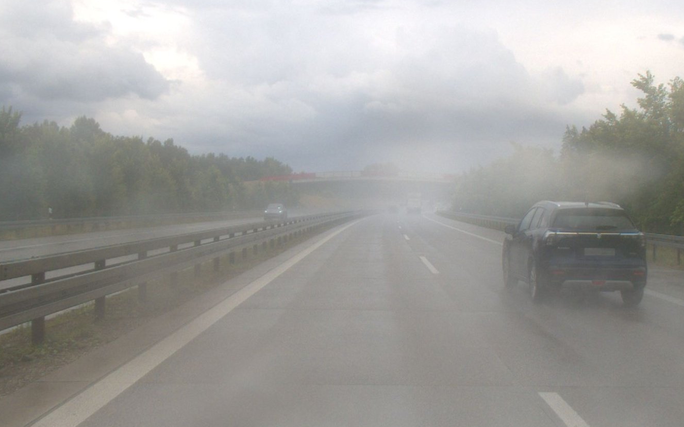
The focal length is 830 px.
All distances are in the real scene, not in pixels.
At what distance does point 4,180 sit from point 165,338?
3816 cm

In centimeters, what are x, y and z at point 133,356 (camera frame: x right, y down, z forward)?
(-198, 130, 812)

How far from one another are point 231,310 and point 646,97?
25037 mm

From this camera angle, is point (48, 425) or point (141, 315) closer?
point (48, 425)

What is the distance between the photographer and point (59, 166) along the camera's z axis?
5158 cm

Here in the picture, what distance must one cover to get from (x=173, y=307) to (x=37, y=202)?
3733cm

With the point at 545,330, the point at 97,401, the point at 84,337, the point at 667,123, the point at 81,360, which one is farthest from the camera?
the point at 667,123

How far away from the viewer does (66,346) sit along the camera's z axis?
29.6 feet

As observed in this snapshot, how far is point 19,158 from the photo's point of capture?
4431 cm

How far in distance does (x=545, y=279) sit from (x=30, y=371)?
647 centimetres

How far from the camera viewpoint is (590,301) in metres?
10.9

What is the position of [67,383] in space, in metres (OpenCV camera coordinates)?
(-2.33, 1.38, 7.25)

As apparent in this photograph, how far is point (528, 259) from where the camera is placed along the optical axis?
35.6 feet

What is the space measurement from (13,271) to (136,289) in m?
7.76

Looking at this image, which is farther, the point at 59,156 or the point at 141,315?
the point at 59,156

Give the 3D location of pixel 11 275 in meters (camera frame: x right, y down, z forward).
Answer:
(-3.17, 0.57, 8.21)

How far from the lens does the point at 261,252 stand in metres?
25.9

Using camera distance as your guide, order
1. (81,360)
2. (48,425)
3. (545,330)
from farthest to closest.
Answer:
(545,330) → (81,360) → (48,425)

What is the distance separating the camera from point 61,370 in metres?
7.95

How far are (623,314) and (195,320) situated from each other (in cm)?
559

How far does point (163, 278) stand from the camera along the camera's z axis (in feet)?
57.9

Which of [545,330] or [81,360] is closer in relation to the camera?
[81,360]

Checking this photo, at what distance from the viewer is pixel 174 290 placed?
566 inches
